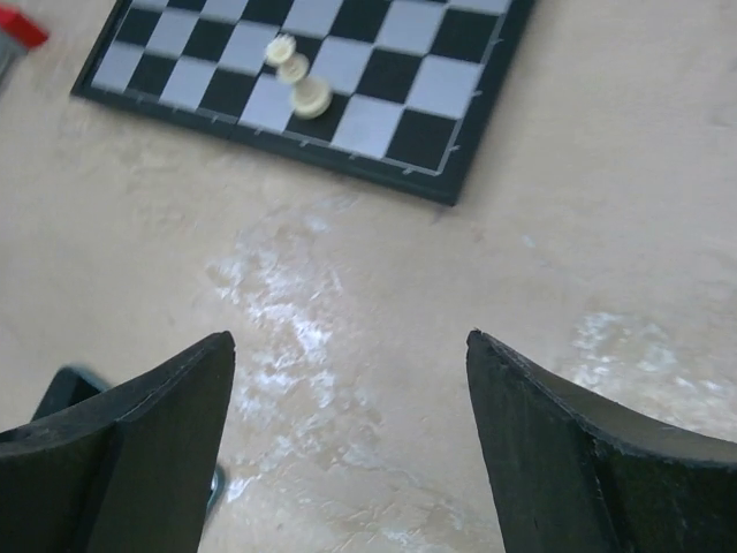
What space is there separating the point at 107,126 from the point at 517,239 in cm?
32.5

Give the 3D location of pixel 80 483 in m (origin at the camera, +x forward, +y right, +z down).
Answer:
(0.069, -0.041, 0.030)

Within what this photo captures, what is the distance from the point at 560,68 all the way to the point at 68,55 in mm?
400

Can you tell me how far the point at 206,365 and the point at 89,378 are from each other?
263mm

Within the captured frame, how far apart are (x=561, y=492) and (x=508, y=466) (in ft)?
0.090

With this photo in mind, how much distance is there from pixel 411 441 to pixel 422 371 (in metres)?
0.039

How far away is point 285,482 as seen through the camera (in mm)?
286

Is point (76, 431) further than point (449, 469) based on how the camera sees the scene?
No

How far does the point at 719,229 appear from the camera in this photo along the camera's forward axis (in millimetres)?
262

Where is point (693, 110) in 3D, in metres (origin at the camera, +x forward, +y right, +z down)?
(0.279, 0.179, -0.091)

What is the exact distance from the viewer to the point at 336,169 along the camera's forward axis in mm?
305

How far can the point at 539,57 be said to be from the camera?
1.018ft

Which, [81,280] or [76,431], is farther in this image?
[81,280]

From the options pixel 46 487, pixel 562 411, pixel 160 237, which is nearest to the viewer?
pixel 46 487

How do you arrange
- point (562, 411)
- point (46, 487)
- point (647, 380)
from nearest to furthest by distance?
point (46, 487)
point (562, 411)
point (647, 380)

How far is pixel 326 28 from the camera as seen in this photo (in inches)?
13.02

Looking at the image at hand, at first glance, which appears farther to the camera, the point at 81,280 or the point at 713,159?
the point at 81,280

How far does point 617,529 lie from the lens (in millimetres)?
68

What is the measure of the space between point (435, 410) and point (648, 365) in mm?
110

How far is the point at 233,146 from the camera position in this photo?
0.353 metres

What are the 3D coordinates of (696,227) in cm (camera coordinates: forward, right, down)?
(26.4, 17.1, -2.5)

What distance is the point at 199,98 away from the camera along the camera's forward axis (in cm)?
34.5

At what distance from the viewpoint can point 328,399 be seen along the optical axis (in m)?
0.291
